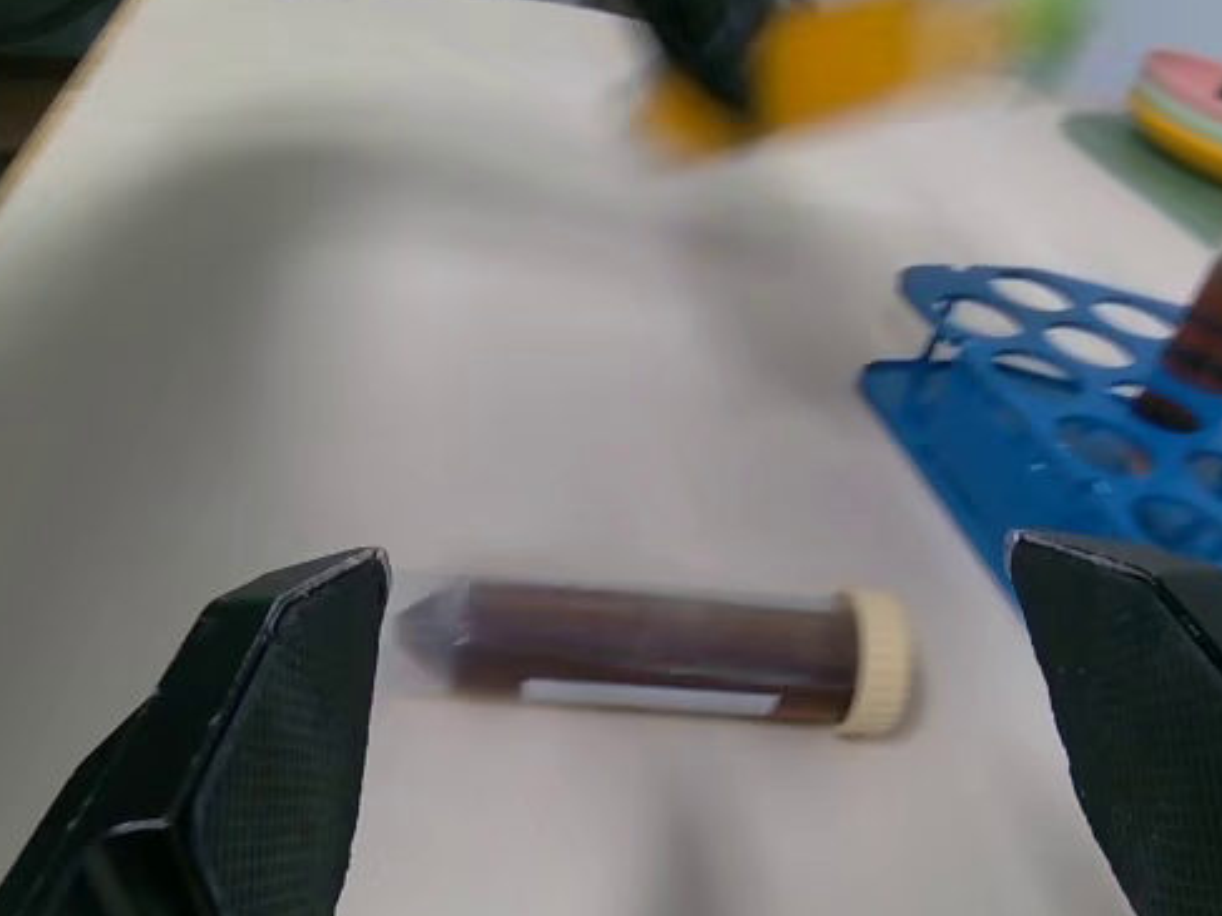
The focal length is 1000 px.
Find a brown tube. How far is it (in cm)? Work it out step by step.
Position in the image: (656, 653)
Edge pixels: (653, 711), (658, 591)
Span in the image = √((658 − 653)² + (711 − 591)²) = 120 px
Real span ≈ 2.6 cm
Distance = focal length × real span ÷ span in the image = 1000 × 2.6 ÷ 120 = 21.7 cm
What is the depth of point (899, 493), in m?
0.29
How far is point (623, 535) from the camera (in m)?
0.26
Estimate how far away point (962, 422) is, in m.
0.28
